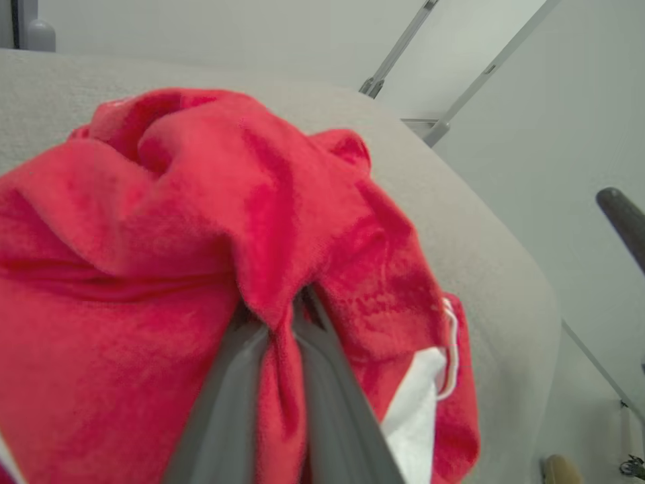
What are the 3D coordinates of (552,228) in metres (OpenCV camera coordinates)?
(0.643, -0.040, 0.986)

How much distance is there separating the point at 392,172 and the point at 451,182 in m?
0.159

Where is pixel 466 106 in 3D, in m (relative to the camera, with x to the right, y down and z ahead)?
(0.481, -0.457, 1.144)

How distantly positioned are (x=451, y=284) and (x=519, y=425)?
0.119 metres

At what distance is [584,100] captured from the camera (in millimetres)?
900

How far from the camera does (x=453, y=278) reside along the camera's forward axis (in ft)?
1.102

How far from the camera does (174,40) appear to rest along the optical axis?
0.583 m

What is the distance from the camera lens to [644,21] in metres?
0.769

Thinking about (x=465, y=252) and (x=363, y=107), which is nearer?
(x=465, y=252)

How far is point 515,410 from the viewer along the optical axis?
0.277 meters

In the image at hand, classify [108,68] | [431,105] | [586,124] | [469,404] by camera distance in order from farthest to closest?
1. [431,105]
2. [586,124]
3. [108,68]
4. [469,404]

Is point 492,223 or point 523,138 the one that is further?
point 523,138

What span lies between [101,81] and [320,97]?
11.77 inches

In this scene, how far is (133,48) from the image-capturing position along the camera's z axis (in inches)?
21.50

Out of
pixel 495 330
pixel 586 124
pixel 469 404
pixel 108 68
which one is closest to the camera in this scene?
pixel 469 404

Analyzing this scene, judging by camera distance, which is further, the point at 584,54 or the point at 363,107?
the point at 584,54

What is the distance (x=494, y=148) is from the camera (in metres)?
1.128

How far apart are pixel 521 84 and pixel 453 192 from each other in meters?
0.796

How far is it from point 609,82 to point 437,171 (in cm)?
67.6

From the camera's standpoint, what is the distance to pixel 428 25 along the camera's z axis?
1.036 metres

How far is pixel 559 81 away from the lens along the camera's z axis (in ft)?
3.218

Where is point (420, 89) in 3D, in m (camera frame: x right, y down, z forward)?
(0.395, -0.621, 1.367)

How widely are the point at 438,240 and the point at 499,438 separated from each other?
185 mm
